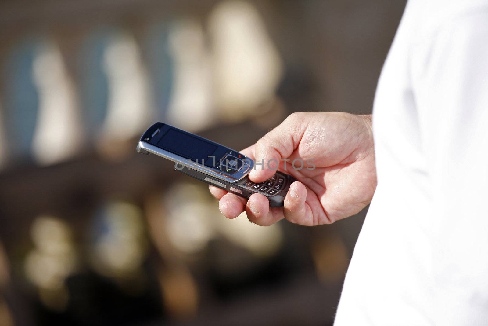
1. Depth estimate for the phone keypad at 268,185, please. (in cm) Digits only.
46.9
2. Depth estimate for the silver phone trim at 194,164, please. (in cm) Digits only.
44.5
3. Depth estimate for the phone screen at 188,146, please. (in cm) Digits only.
45.5
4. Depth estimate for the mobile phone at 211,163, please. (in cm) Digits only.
45.6
